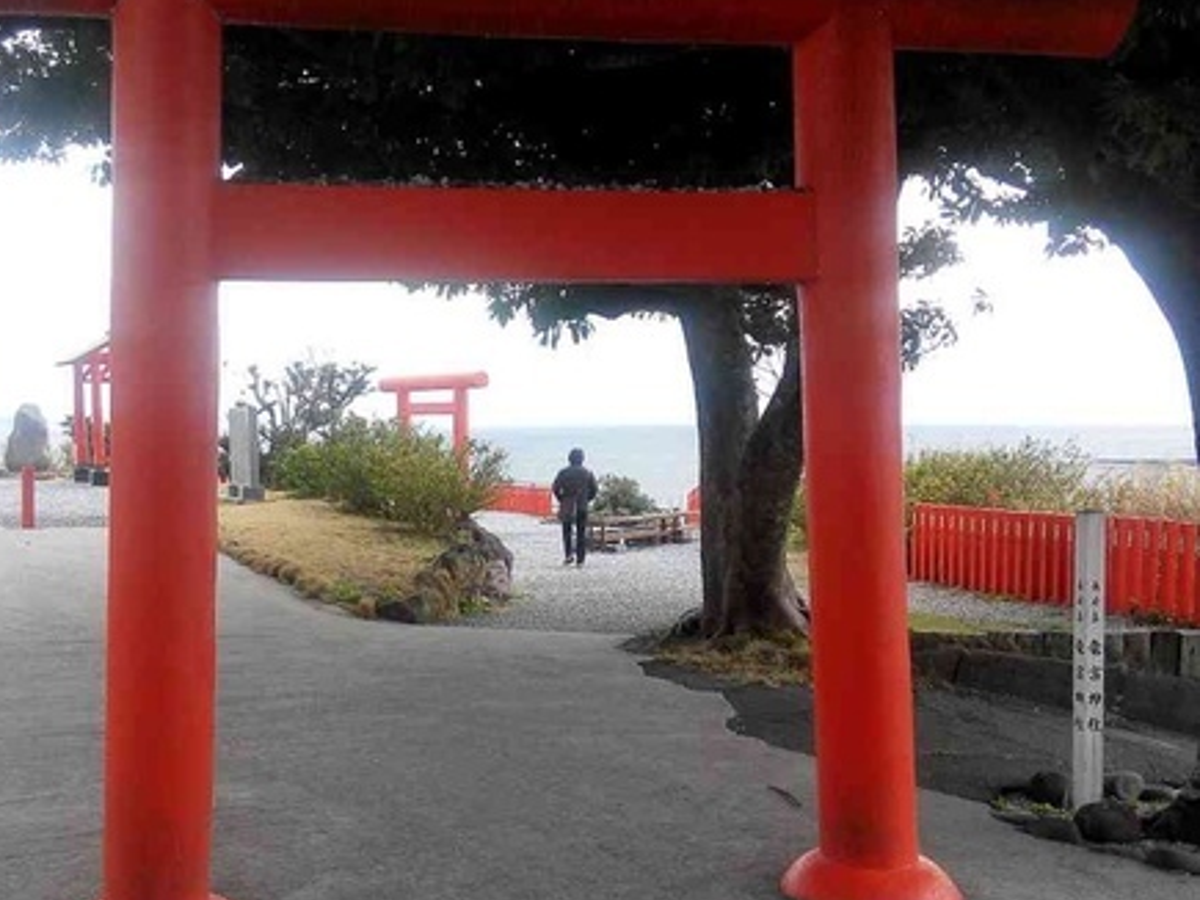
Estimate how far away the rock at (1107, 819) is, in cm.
602.3
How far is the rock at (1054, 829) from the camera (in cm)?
615.6
